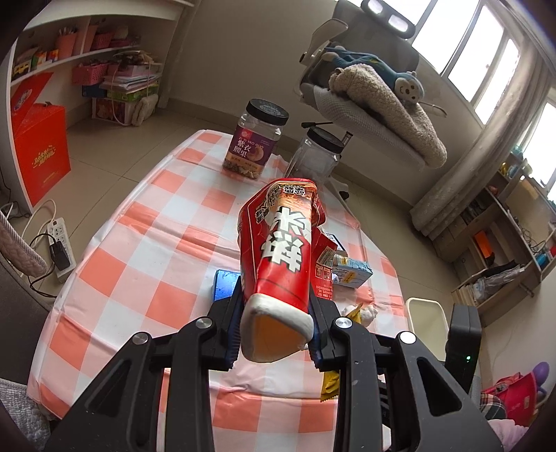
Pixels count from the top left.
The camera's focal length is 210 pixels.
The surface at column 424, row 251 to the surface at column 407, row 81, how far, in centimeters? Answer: That's roughly 125.6 cm.
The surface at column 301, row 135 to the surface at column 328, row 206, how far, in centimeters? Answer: That's roughly 90.7 cm.
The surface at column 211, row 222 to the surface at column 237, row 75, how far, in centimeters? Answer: That's roughly 110.7 cm.
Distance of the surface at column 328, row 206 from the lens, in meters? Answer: The camera is 0.551 m from the surface at column 328, row 206.
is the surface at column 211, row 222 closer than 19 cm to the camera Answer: No
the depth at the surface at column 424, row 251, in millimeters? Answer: About 1300 mm.
